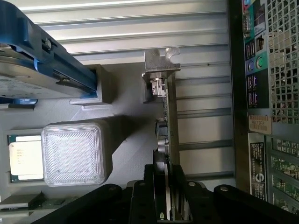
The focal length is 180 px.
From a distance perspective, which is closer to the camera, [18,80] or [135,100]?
[18,80]

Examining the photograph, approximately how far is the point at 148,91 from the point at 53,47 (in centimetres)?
9.9

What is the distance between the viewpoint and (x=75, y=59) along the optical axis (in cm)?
13.2

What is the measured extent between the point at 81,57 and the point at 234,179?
236 millimetres

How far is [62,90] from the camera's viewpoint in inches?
6.32

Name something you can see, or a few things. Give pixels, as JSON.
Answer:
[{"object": "gpu", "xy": [170, 121]}]

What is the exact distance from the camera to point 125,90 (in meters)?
0.219

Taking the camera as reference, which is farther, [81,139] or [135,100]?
[135,100]

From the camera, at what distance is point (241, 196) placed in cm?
9.2

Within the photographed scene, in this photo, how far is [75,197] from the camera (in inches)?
8.41

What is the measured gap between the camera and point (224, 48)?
0.223 m

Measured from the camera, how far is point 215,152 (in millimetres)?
225

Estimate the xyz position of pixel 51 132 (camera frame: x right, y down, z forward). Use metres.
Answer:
(-0.042, 0.008, 0.079)

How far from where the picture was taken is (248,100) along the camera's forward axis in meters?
0.202

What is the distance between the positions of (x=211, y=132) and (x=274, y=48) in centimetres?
11.0

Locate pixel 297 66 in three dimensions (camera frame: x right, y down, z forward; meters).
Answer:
(0.110, -0.036, 0.135)

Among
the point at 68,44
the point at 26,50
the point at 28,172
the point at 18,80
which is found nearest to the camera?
the point at 26,50

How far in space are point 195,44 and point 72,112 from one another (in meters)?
0.169
